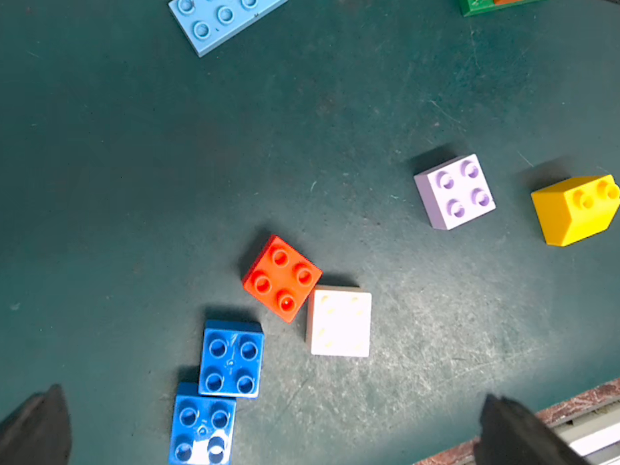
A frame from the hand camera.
If you removed whichever of the light-blue brick at x=228, y=0 or the lilac brick at x=453, y=192 is further right in the image, which would remain?
The light-blue brick.

Want the lilac brick at x=453, y=192 closer to the image centre? Push it from which side, left or right?
Right.

If a scanner read this picture from top to bottom, which of the lilac brick at x=453, y=192 or the white brick at x=339, y=322 would get scanned last?
The white brick.

Sweeping the gripper from the image's left edge toward its right edge, which object does it meet first, the light-blue brick at x=228, y=0 or the white brick at x=339, y=322?
The light-blue brick.

